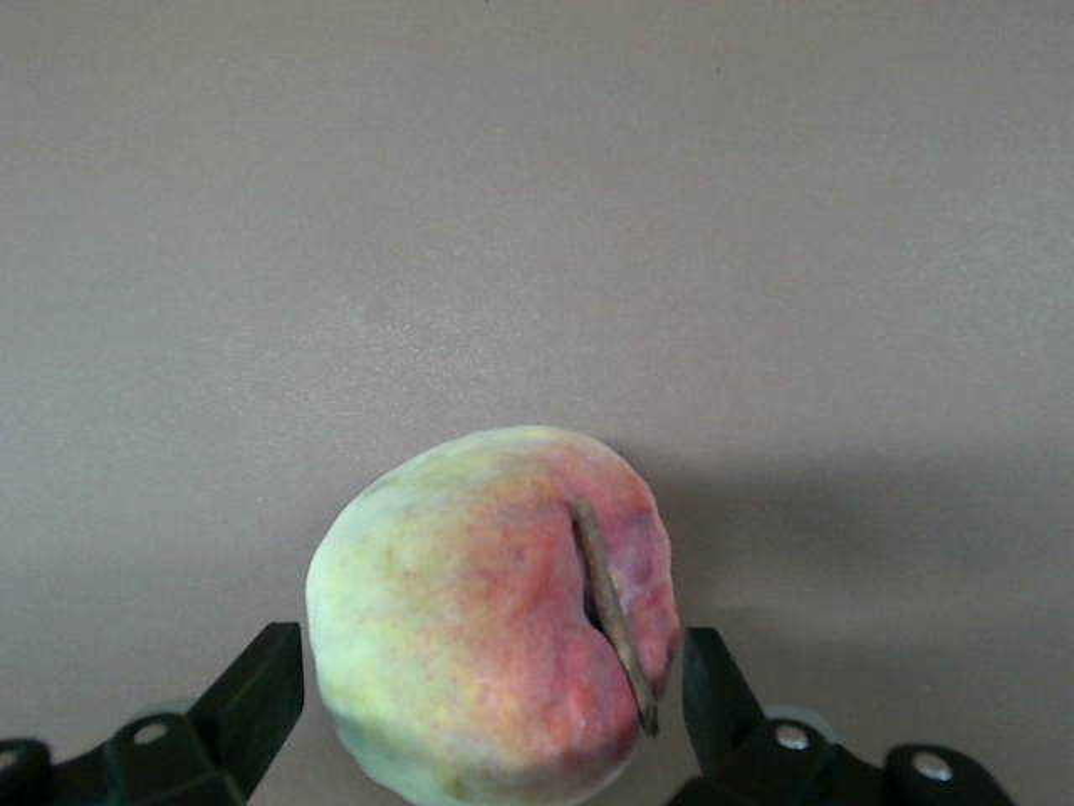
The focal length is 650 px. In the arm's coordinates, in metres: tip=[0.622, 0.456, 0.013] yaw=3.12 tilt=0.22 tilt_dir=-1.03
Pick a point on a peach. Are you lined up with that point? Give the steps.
Peach: pixel (497, 623)
Where the gripper would land: (498, 642)
Error right in the picture ≈ 0.011 m
Error up in the picture ≈ 0.020 m
Picture right, in the arm's axes = (cos(yaw), sin(yaw)) = (cos(3.12), sin(3.12)) = (-1.000, 0.022)
Picture up, in the arm's axes = (-sin(yaw), cos(yaw)) = (-0.022, -1.000)
Move = error right · picture right + error up · picture up = 0.011 · (-1.000, 0.022) + 0.020 · (-0.022, -1.000) = (-0.011, -0.020) m
Goal = tip + move = (0.622, 0.456) + (-0.011, -0.020) = (0.611, 0.436) m
Length of the move = √((-0.011)² + (-0.020)²) = 0.023 m
Lined up (within 0.02 m)? 0.023 ≥ 0.02, so no
